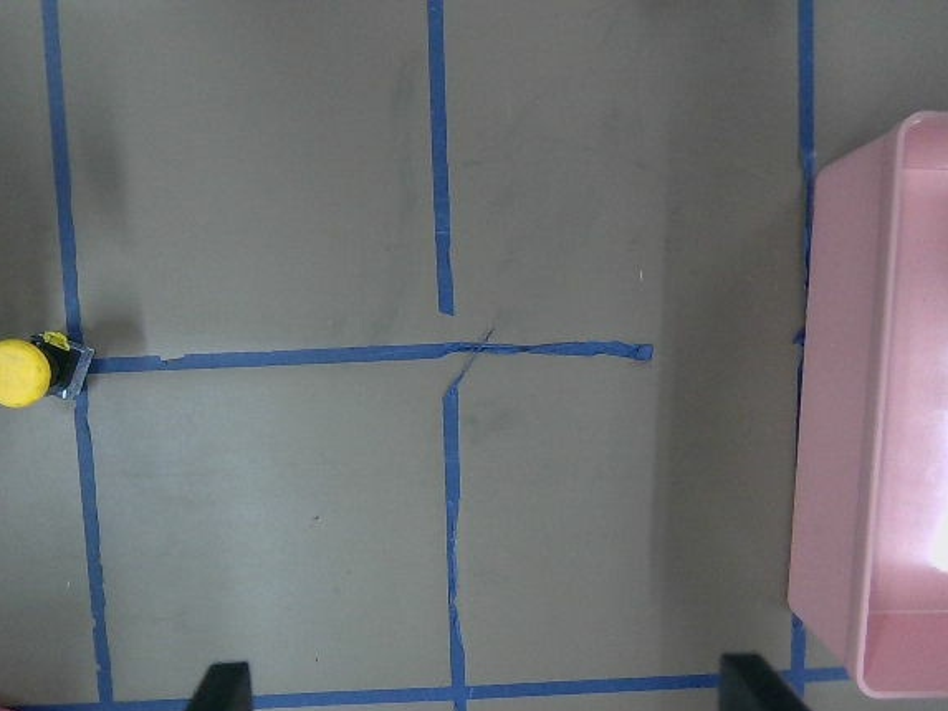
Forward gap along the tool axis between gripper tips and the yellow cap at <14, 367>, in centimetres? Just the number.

26.8

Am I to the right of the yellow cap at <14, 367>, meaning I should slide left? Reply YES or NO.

YES

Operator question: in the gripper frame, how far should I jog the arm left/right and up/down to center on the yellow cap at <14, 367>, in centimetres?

left by 24.1 and up by 4.7

